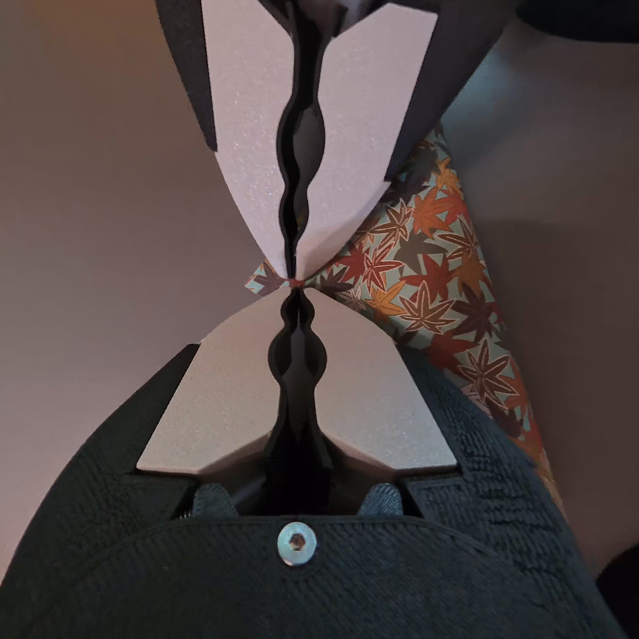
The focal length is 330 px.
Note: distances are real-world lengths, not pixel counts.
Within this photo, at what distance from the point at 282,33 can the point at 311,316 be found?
0.08m

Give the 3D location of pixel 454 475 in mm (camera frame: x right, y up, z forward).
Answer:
(25, -30, 65)

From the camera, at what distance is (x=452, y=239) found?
0.12 meters

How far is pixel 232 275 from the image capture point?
148mm

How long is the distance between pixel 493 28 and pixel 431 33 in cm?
1.4

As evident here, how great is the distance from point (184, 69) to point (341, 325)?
3.56 inches

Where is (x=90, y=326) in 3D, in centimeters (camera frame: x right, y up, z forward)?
(-10.2, -0.3, 14.0)

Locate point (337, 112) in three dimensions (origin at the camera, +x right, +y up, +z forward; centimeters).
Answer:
(0.5, 6.1, 9.7)

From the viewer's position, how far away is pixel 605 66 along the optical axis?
18.3 centimetres

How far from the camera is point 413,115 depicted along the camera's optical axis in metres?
0.10

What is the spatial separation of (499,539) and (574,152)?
0.621 feet

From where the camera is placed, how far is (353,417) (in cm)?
7.4

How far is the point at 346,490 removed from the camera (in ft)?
0.24

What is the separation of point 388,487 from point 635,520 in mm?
133

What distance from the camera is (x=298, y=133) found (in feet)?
0.55

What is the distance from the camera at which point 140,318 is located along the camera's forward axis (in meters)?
0.14

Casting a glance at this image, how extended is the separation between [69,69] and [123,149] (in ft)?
0.21

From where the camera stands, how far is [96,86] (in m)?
0.17
